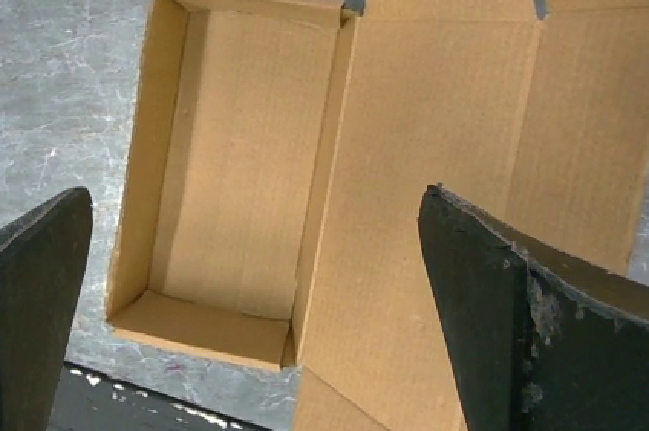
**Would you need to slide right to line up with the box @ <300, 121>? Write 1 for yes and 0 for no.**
1

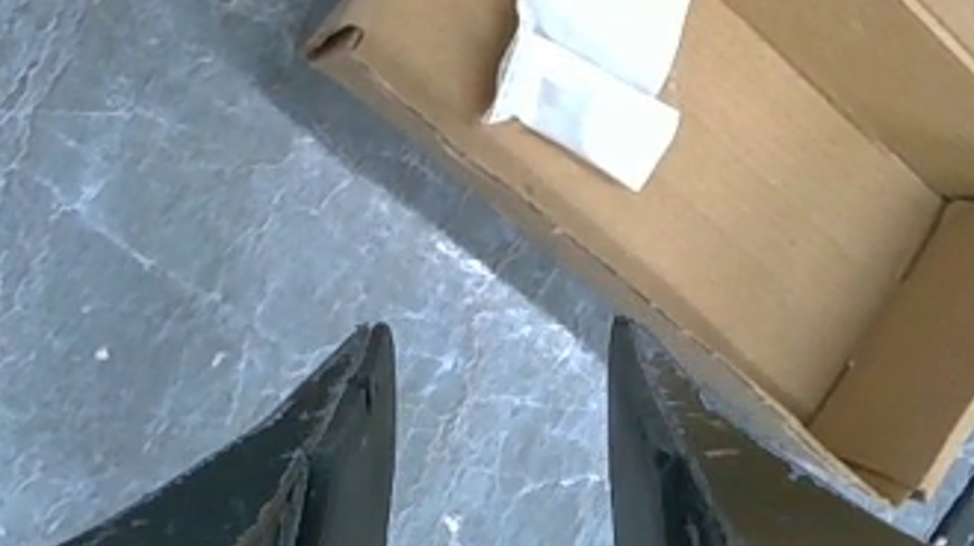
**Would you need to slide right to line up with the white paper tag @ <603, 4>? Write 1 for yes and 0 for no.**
1

